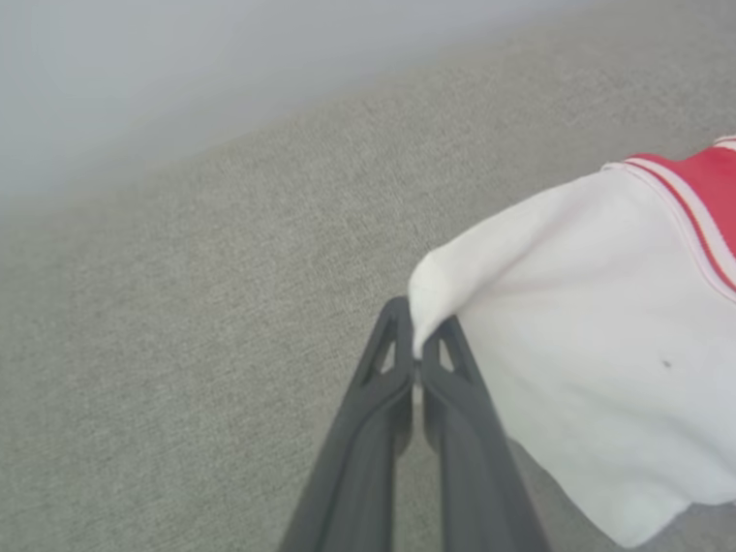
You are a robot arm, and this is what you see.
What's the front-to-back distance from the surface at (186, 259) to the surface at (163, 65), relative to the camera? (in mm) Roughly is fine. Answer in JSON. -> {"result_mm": 159}
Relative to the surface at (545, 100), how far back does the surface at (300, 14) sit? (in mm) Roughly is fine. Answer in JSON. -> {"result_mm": 150}
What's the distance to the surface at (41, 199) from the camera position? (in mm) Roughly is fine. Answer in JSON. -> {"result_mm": 463}
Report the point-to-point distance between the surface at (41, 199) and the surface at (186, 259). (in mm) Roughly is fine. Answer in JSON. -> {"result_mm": 308}
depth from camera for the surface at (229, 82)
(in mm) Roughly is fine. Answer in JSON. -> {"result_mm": 432}
